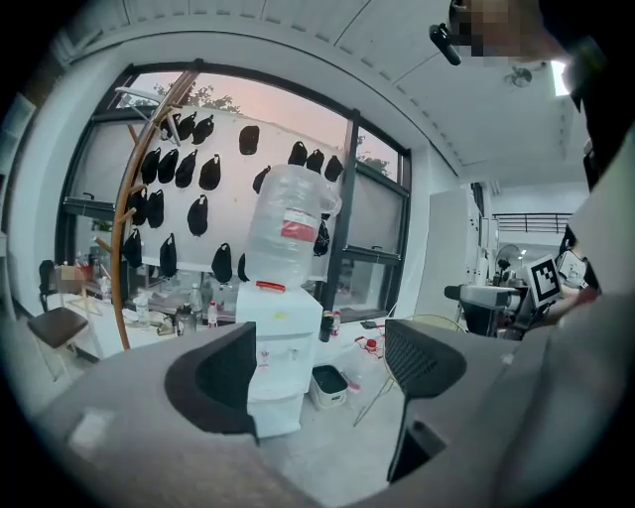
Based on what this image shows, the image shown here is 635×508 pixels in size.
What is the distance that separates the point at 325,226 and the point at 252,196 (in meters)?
0.626

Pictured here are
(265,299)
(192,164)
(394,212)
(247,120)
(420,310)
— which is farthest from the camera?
(394,212)

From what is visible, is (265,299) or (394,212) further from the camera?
(394,212)

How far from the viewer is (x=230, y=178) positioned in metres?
0.919

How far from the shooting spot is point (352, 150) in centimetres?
126.2

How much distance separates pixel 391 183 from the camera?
150.7 cm

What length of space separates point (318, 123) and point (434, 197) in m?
1.442

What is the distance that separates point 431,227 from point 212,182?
204.1cm

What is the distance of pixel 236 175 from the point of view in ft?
3.062

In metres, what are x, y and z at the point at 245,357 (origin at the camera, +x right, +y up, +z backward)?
(-0.044, -0.062, -0.071)

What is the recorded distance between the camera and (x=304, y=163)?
1.139 m

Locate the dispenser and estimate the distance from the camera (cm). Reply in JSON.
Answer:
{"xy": [282, 341], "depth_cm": 50.0}

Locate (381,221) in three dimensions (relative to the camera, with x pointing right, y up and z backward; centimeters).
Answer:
(64.2, 31.1, -151.5)

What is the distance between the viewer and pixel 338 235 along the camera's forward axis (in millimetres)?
1261

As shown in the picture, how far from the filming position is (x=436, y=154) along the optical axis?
156.7cm

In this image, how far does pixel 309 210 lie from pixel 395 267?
5.193ft

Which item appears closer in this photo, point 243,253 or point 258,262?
point 258,262

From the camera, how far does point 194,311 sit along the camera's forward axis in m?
0.743
